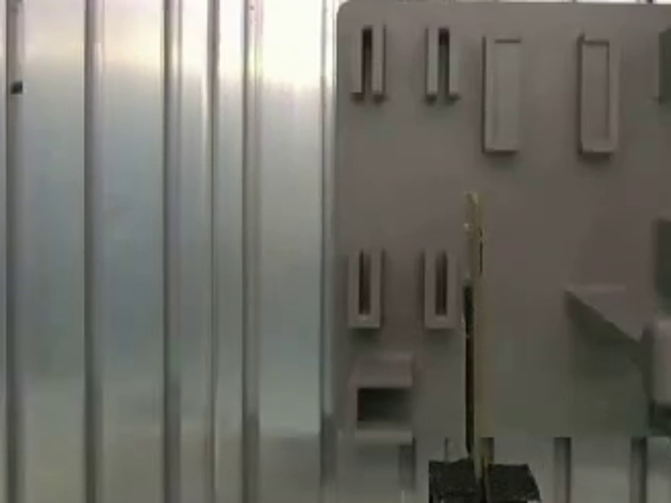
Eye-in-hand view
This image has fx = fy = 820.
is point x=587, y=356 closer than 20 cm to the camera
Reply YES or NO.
NO

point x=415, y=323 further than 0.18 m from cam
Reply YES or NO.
YES

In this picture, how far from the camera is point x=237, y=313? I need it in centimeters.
42.1 cm

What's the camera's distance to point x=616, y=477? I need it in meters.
0.412 m

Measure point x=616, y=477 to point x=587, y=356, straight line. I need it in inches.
2.6 in

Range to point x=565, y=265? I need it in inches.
15.6 in

